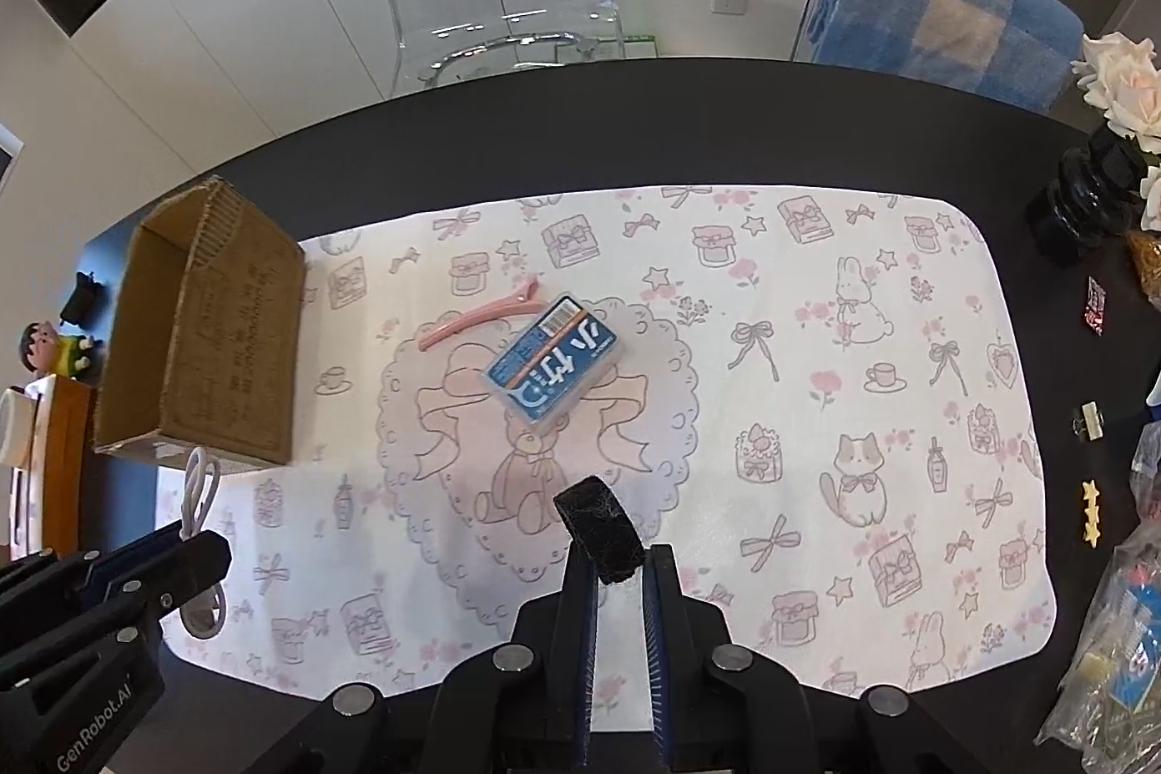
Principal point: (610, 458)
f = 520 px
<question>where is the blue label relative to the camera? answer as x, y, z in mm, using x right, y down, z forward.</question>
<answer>-34, -38, 314</answer>
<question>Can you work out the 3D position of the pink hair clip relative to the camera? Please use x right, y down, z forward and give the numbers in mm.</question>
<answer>-95, -76, 352</answer>
